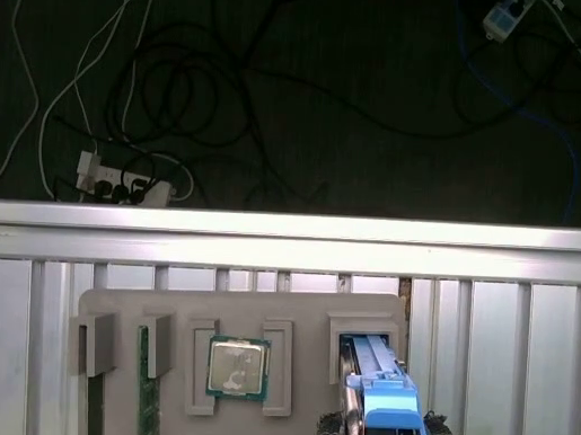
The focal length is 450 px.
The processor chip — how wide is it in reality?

~3.6 centimeters

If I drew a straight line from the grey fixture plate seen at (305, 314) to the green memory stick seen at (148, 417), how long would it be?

~11.1 centimeters

